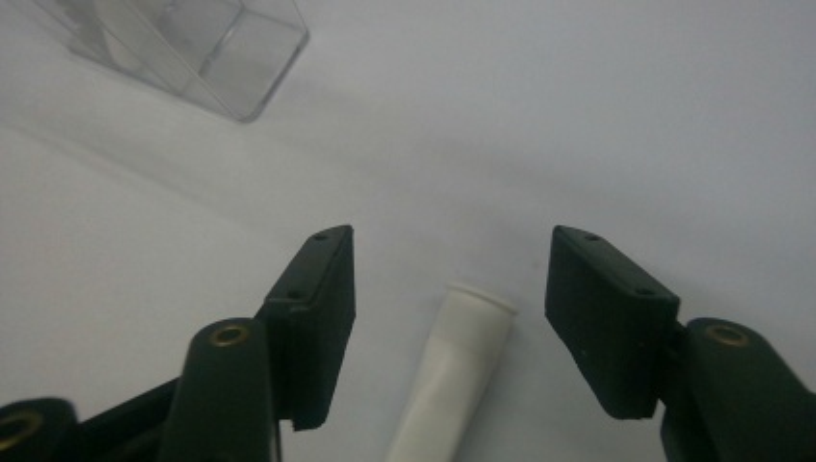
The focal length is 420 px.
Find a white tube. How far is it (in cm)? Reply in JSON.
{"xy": [457, 376], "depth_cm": 14.0}
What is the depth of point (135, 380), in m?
0.17
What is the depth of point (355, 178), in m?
0.18
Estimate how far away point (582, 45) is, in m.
0.19
